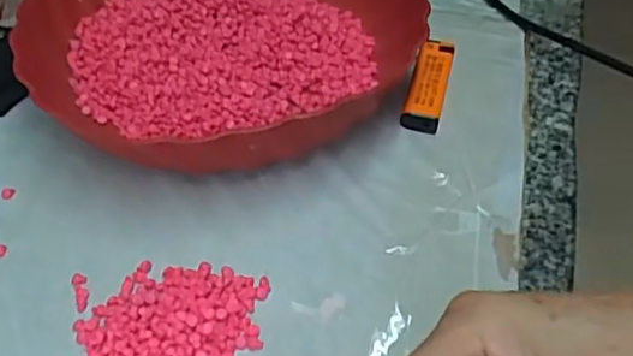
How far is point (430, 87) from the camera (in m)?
0.430
